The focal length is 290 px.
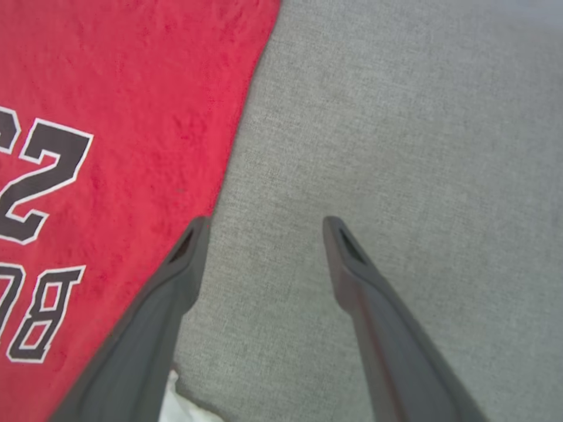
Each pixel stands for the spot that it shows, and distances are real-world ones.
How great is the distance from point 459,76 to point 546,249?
13.4cm

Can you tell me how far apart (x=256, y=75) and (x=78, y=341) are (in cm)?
20.7

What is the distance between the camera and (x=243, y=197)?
18.3cm

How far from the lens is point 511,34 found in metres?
0.22

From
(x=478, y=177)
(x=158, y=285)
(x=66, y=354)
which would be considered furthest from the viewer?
(x=478, y=177)

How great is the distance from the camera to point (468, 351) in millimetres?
191

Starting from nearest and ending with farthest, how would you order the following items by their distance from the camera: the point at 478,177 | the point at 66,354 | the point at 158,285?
the point at 158,285 < the point at 66,354 < the point at 478,177

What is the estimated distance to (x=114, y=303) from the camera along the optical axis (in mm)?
171

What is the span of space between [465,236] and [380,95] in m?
0.11

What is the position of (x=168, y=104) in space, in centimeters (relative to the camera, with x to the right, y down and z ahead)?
(-7.5, -7.1, 18.4)

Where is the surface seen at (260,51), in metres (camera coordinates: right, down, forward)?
(-0.014, -0.109, 0.194)

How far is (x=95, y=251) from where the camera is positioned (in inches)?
6.79

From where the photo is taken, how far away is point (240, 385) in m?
0.18

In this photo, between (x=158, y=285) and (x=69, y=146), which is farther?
(x=69, y=146)

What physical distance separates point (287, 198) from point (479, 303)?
0.14m

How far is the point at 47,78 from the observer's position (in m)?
0.18

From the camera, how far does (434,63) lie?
0.21 metres

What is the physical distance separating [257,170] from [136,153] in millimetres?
79

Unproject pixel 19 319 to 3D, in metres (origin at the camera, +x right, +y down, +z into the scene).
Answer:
(-0.169, 0.070, 0.168)

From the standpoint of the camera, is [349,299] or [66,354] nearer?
[349,299]

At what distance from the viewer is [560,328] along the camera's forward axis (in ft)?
0.65

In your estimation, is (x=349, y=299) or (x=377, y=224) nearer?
(x=349, y=299)

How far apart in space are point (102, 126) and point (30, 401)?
0.612 feet
